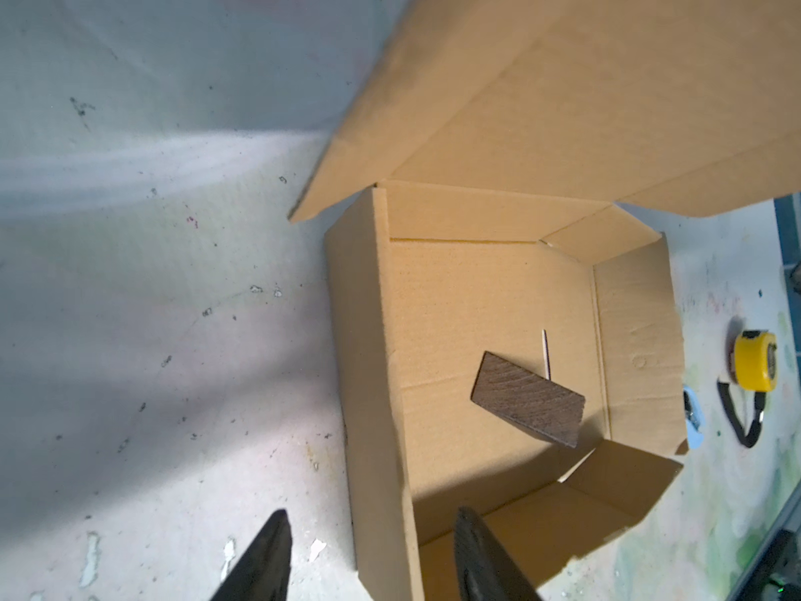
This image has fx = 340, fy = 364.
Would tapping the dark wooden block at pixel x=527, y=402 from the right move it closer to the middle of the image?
yes
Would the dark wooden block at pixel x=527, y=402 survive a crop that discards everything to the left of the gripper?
yes
